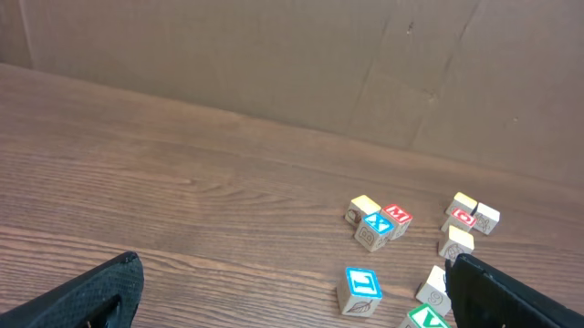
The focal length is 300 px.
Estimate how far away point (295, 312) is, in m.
0.262
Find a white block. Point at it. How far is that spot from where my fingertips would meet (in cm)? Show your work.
Where the fingertips would meet: at (289, 269), depth ≈ 9.5 cm
White block: at (359, 294), depth ≈ 25.8 cm
Ahead = object depth - fingertip depth = 25.8 - 9.5 = 16.3 cm
Right of the fingertips ≈ 6.0 cm
Down from the fingertips ≈ 8.0 cm
Distance = √(ahead² + right² + down²) = √(16.3² + 6.0² + 8.0²) = 19.1 cm
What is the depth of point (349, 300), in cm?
26.0
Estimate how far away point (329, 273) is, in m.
0.309
